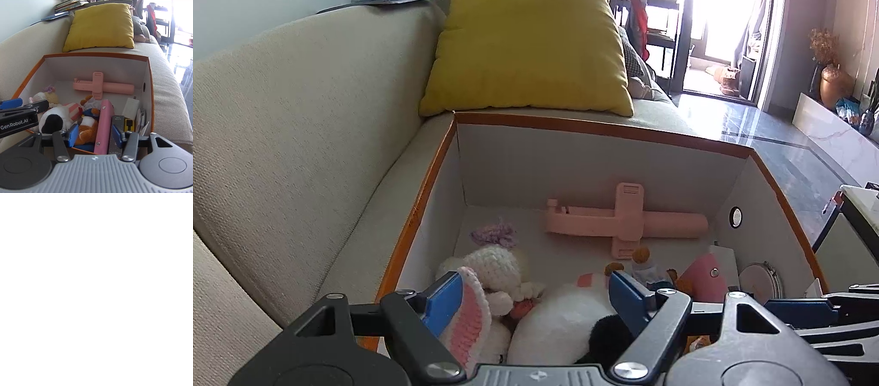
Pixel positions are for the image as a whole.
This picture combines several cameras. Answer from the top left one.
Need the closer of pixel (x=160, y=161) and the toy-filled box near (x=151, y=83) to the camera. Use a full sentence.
Depth-wise, of pixel (x=160, y=161) and the toy-filled box near (x=151, y=83), the nearer is pixel (x=160, y=161).
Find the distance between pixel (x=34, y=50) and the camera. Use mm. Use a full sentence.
Pixel (x=34, y=50) has a depth from the camera of 474 millimeters.
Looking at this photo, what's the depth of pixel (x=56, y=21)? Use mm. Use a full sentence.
From the lens, pixel (x=56, y=21) is about 617 millimeters away.
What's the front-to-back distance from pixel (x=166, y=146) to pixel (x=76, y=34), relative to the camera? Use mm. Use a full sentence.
The depth of pixel (x=76, y=34) exceeds that of pixel (x=166, y=146) by 562 millimeters.
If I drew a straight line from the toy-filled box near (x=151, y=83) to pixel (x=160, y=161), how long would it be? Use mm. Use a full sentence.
Between the toy-filled box near (x=151, y=83) and pixel (x=160, y=161), the distance is 168 millimeters.
